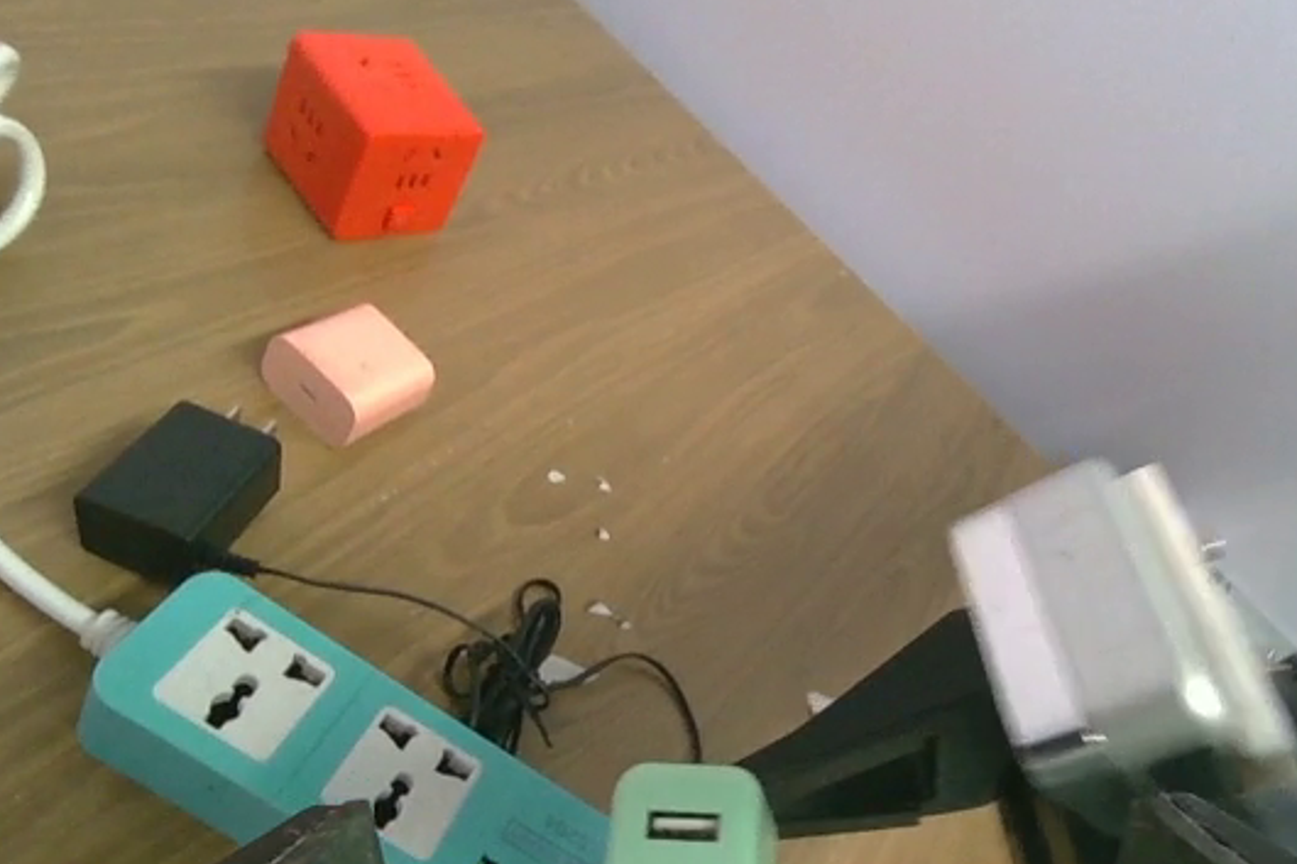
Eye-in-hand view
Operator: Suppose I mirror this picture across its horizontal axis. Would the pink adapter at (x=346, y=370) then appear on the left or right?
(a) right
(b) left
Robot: b
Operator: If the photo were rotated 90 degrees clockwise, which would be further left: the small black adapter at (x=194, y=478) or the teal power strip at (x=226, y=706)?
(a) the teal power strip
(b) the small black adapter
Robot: a
